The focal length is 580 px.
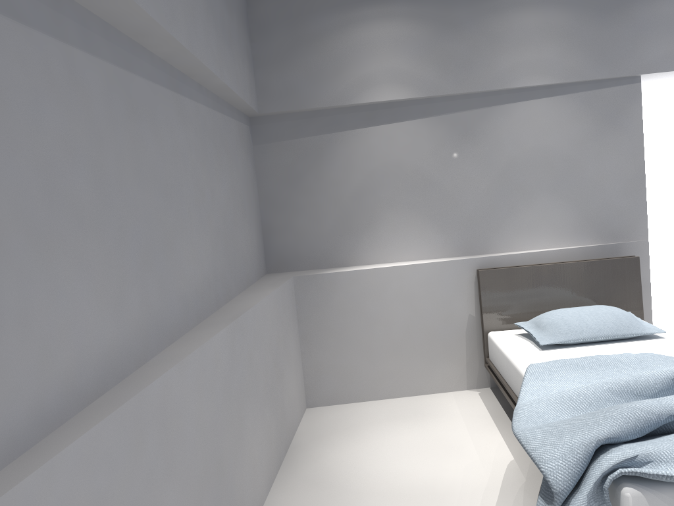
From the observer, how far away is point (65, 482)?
1238mm

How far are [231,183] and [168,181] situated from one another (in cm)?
105

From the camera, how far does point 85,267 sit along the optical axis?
5.17 feet

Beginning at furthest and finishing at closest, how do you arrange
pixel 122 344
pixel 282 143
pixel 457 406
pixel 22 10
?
1. pixel 282 143
2. pixel 457 406
3. pixel 122 344
4. pixel 22 10

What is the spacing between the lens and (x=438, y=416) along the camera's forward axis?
11.8ft

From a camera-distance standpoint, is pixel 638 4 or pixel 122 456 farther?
pixel 638 4

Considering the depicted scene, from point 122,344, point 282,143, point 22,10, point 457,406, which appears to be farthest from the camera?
point 282,143

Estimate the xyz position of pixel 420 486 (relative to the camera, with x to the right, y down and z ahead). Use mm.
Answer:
(391, 1097, 2743)

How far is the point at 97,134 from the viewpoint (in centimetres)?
172

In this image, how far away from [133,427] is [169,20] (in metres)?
1.37

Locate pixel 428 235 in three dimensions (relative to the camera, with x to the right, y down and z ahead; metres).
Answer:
(0.64, -0.12, 4.06)

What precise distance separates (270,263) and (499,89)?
6.42ft

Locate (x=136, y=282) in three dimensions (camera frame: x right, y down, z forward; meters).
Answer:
(-0.65, 0.10, 1.90)

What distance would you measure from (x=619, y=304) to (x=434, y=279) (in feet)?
3.95

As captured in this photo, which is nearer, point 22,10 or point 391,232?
point 22,10

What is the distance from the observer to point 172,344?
2.16m

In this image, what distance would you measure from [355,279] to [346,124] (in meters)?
1.07

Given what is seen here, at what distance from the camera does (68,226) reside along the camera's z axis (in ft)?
4.95

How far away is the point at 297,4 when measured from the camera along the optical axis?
152 inches

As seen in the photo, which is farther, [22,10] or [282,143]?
[282,143]

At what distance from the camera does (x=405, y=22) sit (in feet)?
12.6

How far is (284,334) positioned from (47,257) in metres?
2.13

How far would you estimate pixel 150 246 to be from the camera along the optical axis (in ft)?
6.71
